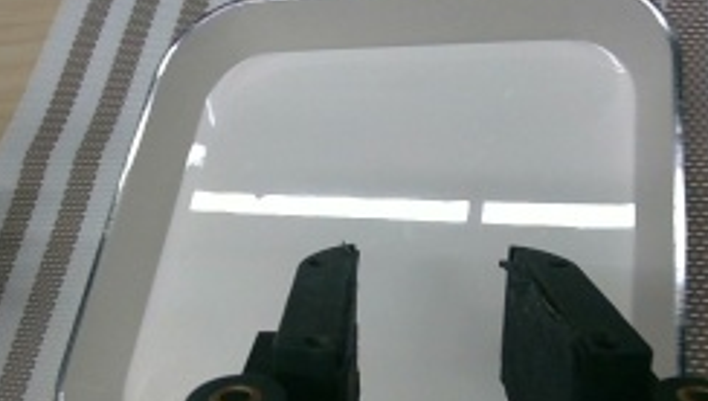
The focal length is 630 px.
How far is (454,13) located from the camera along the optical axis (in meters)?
0.197

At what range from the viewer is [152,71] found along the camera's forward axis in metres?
0.235

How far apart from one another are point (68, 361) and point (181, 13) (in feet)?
0.442

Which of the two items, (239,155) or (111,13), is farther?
(111,13)

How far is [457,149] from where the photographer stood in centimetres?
18.3

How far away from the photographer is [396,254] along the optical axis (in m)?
0.174

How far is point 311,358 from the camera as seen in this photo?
72mm

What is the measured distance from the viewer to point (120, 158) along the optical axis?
0.220 m

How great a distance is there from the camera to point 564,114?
0.178 m

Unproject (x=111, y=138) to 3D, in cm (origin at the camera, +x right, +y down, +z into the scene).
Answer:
(-8.5, -2.1, 22.6)

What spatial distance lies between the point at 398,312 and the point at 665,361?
0.066 metres

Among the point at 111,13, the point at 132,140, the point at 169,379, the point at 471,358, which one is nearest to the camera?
the point at 471,358

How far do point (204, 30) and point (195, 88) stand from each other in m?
0.019

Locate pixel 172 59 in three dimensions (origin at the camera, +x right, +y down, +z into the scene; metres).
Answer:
(-0.058, -0.045, 0.210)

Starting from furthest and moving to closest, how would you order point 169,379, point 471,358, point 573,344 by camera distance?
1. point 169,379
2. point 471,358
3. point 573,344

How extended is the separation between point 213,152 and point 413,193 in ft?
0.230

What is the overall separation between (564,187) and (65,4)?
8.44 inches

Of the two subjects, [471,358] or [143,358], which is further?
[143,358]

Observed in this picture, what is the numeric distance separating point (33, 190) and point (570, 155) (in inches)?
7.10

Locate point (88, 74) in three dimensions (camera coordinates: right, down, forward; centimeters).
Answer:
(-9.9, -4.7, 24.5)

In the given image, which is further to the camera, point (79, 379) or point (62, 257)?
point (62, 257)

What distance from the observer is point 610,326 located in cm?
7.2

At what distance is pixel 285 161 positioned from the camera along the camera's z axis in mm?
199
